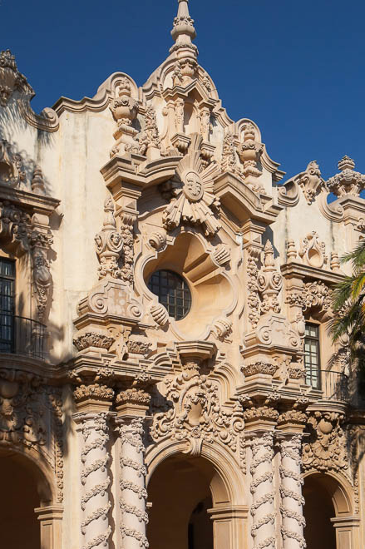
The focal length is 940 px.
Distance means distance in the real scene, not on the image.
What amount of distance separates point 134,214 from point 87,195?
3.90 ft

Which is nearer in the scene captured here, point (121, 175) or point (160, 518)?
point (121, 175)

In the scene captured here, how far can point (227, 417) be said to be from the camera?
23453 mm

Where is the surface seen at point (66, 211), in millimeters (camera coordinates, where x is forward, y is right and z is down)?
(22247, -2728, -1481)

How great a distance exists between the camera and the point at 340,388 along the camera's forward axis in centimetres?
2645

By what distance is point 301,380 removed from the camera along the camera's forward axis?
2433 centimetres

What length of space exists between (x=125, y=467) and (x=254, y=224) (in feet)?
25.4

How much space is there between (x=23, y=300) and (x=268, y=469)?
7.28 m

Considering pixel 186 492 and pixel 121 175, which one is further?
pixel 186 492

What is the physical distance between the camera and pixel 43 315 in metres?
21.1

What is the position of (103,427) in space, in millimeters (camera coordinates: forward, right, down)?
(20296, -1708, 3317)

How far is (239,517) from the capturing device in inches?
904

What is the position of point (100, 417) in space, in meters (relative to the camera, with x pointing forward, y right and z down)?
(20.33, -1.78, 3.09)

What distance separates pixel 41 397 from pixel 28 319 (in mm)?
1749

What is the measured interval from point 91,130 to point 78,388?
21.2ft

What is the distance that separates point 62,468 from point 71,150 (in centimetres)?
755

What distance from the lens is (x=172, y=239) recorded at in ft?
77.6

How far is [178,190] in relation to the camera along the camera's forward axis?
78.3 feet

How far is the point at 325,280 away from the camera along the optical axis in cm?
2688

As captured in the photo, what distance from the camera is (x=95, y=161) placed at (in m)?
22.8

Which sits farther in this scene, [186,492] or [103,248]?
[186,492]
